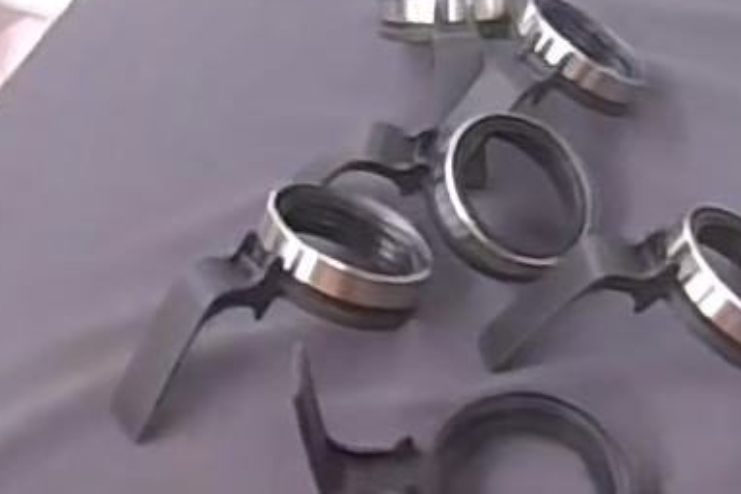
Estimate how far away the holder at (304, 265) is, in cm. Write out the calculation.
Endpoints: (111, 402), (433, 259)
Real size ≈ 13.8 cm
Apparent size = sqrt((433 - 111)^2 + (402 - 259)^2) = 352 px
Focal length ≈ 1170 px
Depth = focal length * real size / apparent size = 1170 * 13.8 / 352 = 45.9 cm
